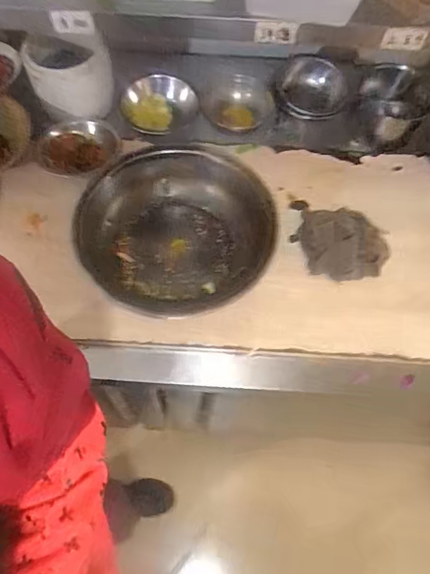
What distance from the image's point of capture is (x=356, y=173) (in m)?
0.95

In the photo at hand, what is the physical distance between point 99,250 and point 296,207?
0.40m

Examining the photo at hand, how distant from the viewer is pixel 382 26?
0.73m

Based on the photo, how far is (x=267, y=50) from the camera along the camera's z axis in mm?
1086

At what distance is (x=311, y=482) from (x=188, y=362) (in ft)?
2.98

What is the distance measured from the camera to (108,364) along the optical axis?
76.3 cm

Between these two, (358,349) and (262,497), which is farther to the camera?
(262,497)

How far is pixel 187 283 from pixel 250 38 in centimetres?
43.2

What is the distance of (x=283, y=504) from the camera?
1.45 meters

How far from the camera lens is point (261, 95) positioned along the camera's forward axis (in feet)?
3.33

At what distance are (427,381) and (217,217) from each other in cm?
47.1

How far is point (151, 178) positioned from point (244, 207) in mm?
193

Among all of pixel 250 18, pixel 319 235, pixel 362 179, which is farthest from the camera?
pixel 362 179

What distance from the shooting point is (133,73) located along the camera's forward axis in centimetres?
99.7

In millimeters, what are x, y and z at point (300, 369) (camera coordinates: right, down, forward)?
(143, 139, 776)

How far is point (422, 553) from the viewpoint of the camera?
1344mm

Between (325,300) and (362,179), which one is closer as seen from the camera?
(325,300)

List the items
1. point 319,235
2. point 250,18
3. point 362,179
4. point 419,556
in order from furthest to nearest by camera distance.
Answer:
point 419,556
point 362,179
point 319,235
point 250,18

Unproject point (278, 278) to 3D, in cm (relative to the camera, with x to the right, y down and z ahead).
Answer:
(11.8, -1.6, 84.7)

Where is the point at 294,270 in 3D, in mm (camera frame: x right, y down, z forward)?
(147, -31, 848)

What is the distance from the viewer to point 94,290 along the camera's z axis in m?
0.82

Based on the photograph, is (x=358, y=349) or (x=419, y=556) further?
(x=419, y=556)

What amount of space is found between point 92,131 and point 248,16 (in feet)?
1.26
